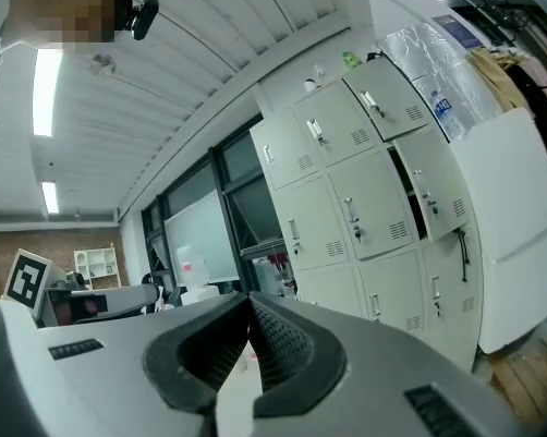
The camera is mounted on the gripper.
> Of the two, pixel (97,228) and the lockers at (355,185), which is closest to the camera? Tell me briefly.
The lockers at (355,185), by the look of it.
> Give me the direct distance from pixel (199,150) to the lockers at (355,185). Tell me briefly.
Just about 7.0 feet.
> Depth estimate for pixel (328,300), please. Answer in a sentence.
Pixel (328,300) sits about 2.5 feet away.
> Tell me the distance from the camera to pixel (303,259). Tell me briefly.
2.7 feet or so.
